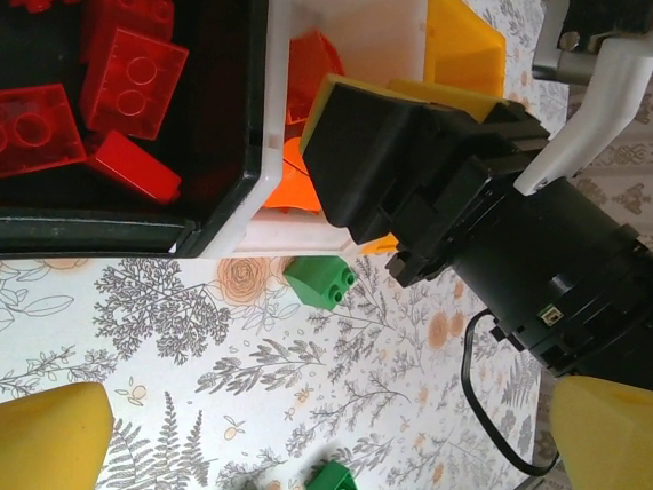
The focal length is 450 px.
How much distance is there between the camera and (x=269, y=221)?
0.783 ft

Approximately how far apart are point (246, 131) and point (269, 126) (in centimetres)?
1.2

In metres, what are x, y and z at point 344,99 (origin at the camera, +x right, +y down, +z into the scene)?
(0.007, -0.055, 0.168)

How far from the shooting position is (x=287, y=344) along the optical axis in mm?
317

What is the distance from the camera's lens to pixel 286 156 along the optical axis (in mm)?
255

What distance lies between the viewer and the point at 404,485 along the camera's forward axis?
44.5 centimetres

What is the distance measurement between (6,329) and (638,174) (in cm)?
81.5

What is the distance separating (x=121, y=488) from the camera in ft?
0.781

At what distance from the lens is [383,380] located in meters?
0.405

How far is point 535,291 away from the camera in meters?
0.156

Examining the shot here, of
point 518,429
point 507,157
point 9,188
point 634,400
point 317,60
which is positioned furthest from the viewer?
point 518,429

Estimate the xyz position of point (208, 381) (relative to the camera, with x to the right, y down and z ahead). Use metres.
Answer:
(-0.072, 0.083, 0.272)

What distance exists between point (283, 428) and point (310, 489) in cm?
5.8

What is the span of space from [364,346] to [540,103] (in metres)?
0.474

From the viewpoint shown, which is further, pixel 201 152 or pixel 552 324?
pixel 201 152

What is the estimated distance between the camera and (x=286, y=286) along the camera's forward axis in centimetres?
31.2

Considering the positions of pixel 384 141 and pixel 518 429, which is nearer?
pixel 384 141

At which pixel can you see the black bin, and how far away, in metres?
(112,236), 0.187 metres
